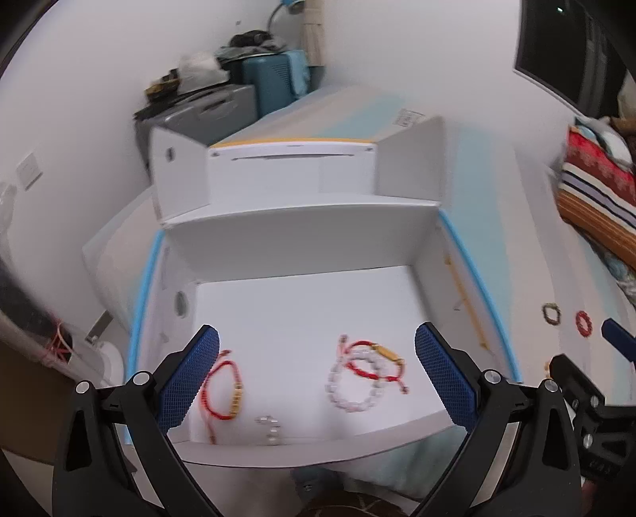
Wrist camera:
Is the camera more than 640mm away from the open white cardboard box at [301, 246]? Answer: no
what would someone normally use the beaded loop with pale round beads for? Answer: it's normally worn around the wrist as jewellery.
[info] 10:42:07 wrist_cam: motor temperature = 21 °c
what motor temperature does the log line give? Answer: 21 °c
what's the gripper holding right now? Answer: nothing, the jaws are empty
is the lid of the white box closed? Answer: no, it's open
